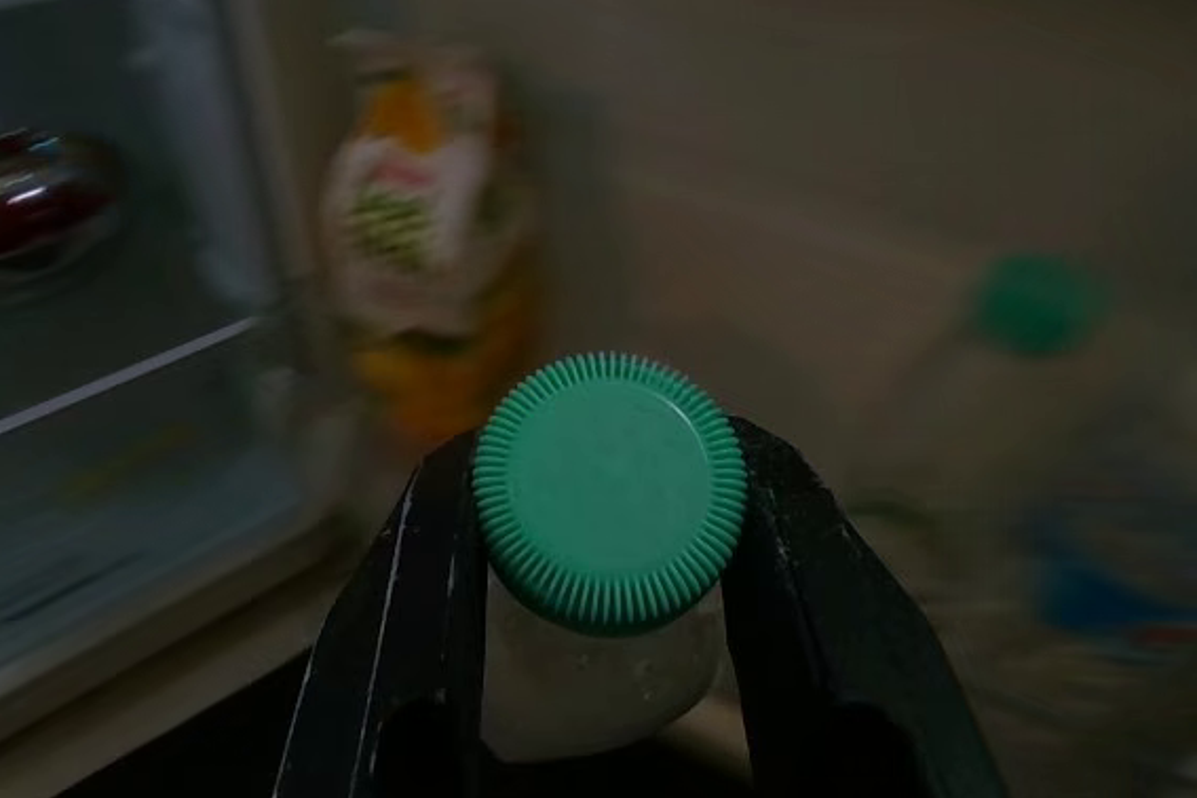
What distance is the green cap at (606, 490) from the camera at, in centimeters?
8.6 cm

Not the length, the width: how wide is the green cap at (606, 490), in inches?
1.1 in

